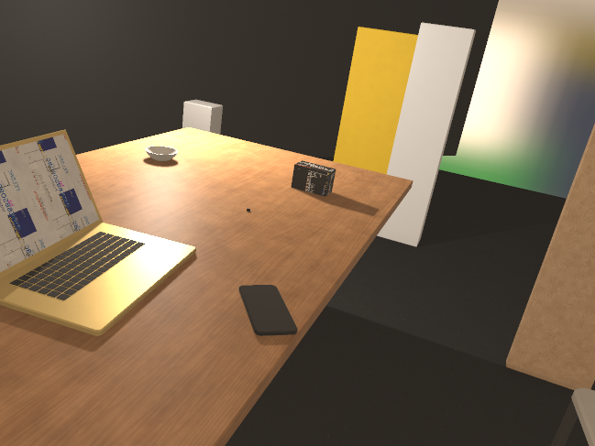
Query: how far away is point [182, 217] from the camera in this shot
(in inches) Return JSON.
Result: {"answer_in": 50.1}
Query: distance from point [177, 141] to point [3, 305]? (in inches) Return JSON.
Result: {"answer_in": 48.1}
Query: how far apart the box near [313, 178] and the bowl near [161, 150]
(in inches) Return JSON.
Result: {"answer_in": 21.5}
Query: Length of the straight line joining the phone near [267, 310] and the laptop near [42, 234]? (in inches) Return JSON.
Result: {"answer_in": 18.4}
